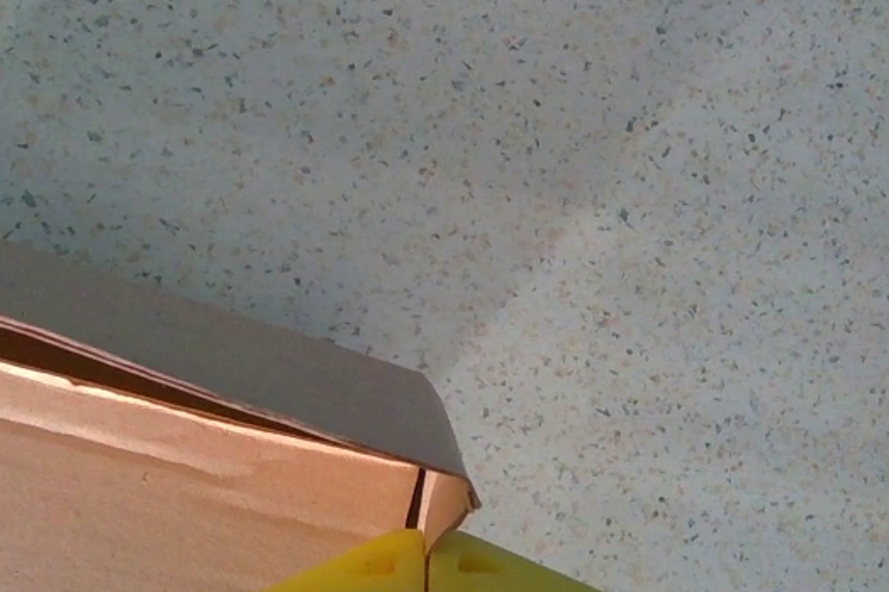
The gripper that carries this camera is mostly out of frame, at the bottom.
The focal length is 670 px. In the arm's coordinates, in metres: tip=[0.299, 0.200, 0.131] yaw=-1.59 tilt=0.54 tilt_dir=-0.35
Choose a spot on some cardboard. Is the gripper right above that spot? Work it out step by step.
Cardboard: at (111, 457)
Spot straight below the gripper: (352, 445)
Gap right in the picture: about -0.047 m
Gap up in the picture: about 0.013 m
Picture right, in the arm's axes = (cos(yaw), sin(yaw)) = (cos(-1.59), sin(-1.59)) = (-0.019, -1.000)
Picture up, in the arm's axes = (-sin(yaw), cos(yaw)) = (1.000, -0.019)
Move = gap right * picture right + gap up * picture up = -0.047 * (-0.019, -1.000) + 0.013 * (1.000, -0.019) = (0.014, 0.047) m
Goal = tip + move = (0.299, 0.200) + (0.014, 0.047) = (0.313, 0.247) m
Length of the move = sqrt(0.014^2 + 0.047^2) = 0.049 m
Lined up (within 0.02 m)? 0.049 >= 0.02, so no
